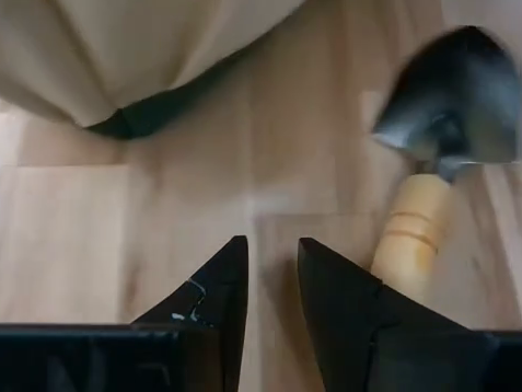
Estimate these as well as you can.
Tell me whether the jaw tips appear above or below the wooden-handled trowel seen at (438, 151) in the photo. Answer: below
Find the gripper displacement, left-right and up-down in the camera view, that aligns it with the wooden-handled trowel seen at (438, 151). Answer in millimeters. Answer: 60 to the right, 28 up
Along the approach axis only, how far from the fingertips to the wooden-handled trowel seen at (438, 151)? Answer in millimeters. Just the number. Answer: 28
